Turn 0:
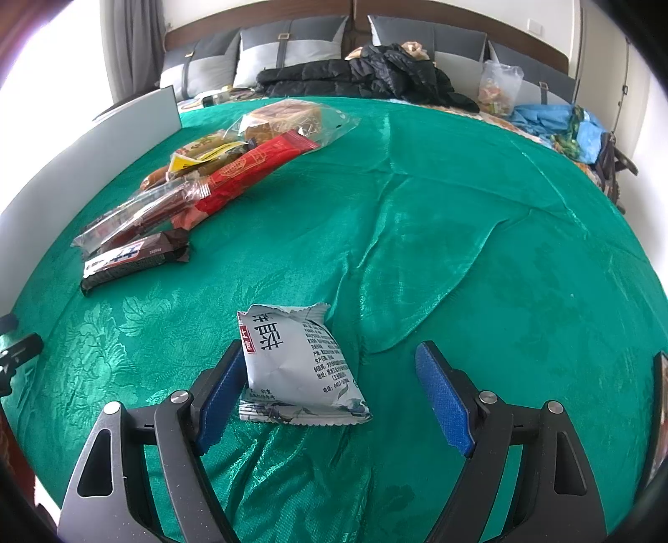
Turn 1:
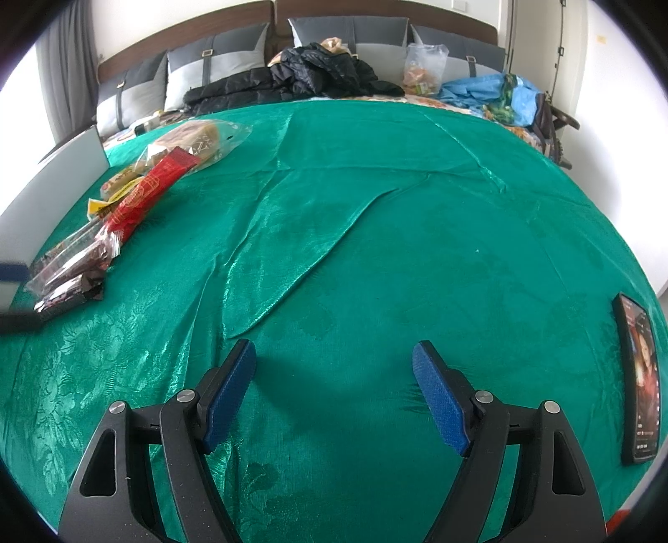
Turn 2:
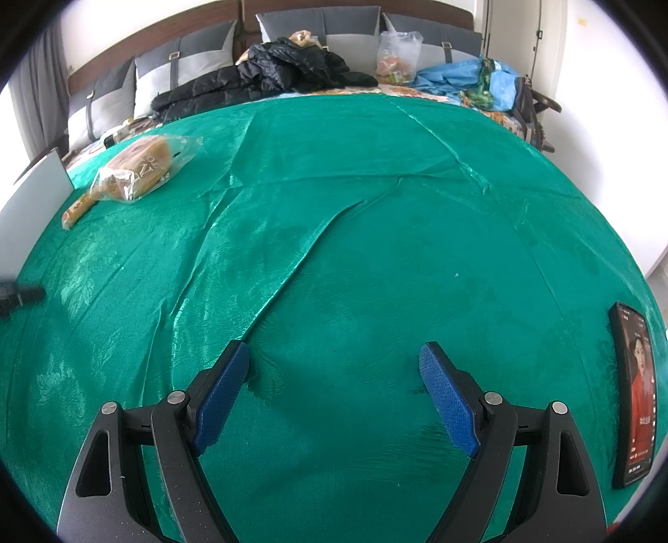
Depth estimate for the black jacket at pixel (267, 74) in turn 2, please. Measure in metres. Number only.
0.664
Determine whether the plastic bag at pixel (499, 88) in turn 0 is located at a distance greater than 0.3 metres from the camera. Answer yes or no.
yes
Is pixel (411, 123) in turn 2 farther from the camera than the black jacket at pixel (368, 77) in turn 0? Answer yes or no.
no
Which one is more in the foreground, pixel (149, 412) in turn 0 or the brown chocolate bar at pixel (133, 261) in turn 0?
pixel (149, 412) in turn 0
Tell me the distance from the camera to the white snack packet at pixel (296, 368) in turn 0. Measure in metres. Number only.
0.093
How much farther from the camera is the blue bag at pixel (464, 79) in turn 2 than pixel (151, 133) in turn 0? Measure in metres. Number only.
0.530
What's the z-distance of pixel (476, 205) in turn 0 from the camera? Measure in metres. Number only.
0.197
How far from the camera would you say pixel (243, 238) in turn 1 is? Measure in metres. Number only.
0.173
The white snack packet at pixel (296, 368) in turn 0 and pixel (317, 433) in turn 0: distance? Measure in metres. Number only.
0.033
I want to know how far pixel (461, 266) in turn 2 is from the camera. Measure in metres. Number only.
0.149
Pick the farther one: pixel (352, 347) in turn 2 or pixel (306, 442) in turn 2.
pixel (352, 347) in turn 2
